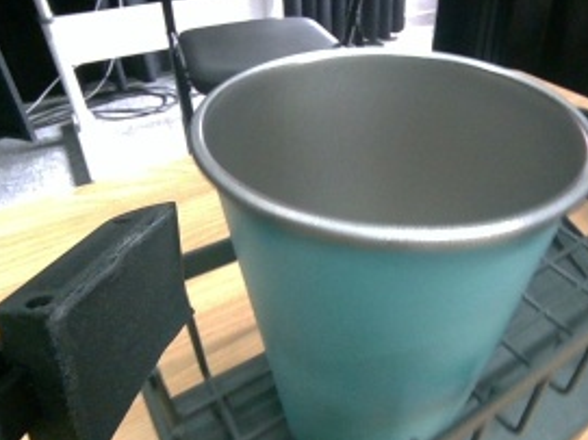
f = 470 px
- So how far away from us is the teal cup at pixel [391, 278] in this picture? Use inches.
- 3.0 in
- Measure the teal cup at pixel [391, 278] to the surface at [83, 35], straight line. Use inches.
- 67.6 in
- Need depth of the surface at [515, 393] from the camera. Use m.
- 0.113 m
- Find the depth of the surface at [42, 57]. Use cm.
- 182.2 cm
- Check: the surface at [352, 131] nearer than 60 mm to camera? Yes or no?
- no
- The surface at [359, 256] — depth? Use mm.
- 74 mm
